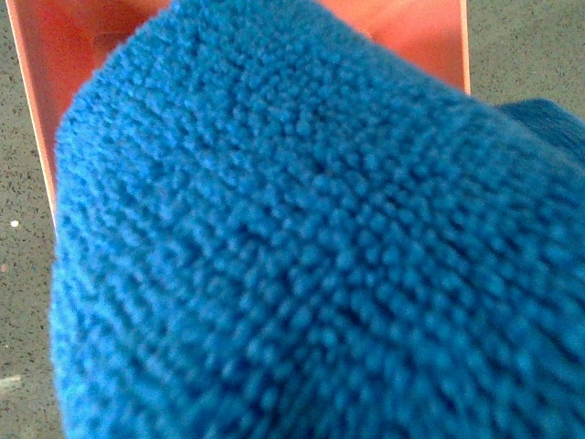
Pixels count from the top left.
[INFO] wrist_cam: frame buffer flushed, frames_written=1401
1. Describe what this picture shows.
A fluffy blue cloth fills most of the view, in front of a reddish-orange container on a grey speckled surface.
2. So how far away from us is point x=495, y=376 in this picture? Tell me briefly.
I'd estimate 6.4 cm.
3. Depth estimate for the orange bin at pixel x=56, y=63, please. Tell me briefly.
It's roughly 19.4 cm from the lens.
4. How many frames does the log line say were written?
1401 frames
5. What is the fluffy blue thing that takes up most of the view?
It looks like a towel or a soft cloth.
